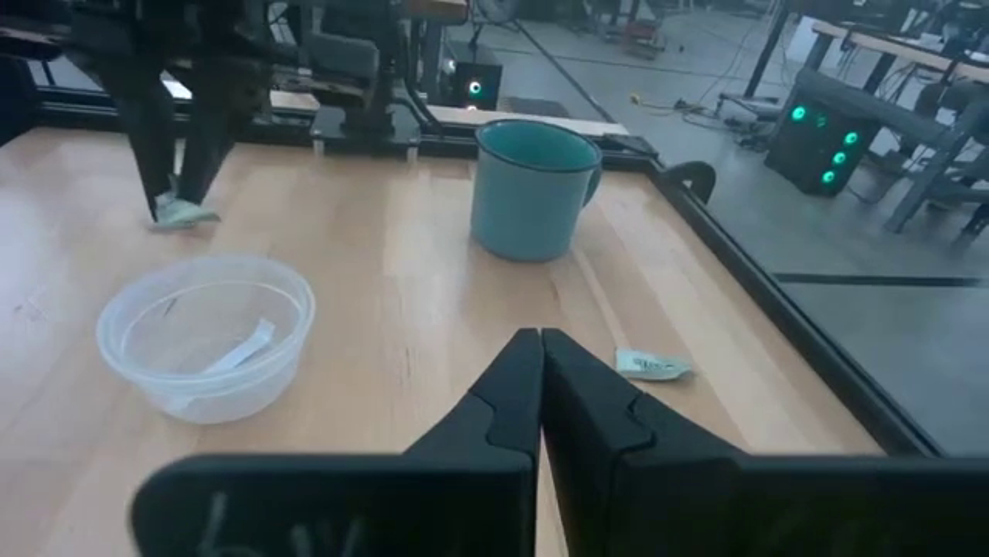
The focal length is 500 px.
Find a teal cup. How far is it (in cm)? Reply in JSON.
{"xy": [536, 177], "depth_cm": 40.3}
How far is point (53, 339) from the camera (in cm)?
31.0
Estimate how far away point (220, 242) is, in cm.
41.6
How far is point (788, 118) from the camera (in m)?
3.246
